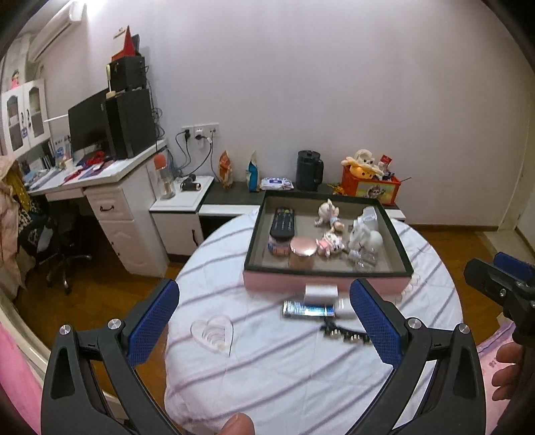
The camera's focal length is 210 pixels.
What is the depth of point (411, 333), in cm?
5.7
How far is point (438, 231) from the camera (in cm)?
146.9
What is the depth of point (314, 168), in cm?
110.1
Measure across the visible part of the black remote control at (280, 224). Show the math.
Real size ~ 4.4 cm
Edges: (272, 224), (294, 224)
Apparent size = 294 - 272 = 22 px
